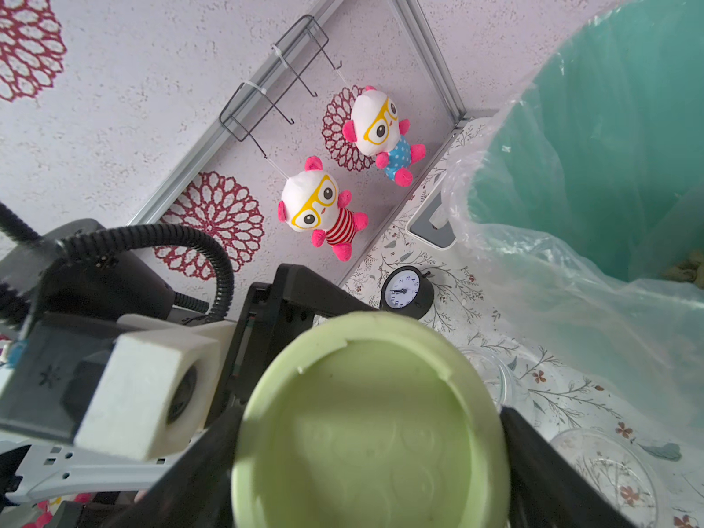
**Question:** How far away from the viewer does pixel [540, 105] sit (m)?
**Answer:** Estimated at 0.219 m.

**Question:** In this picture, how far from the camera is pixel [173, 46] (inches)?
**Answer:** 19.5 in from the camera.

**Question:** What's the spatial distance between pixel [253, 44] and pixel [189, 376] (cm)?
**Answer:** About 61.2 cm, straight-line.

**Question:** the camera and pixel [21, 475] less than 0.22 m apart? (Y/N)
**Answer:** N.

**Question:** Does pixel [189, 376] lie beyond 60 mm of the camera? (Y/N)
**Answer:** Y.

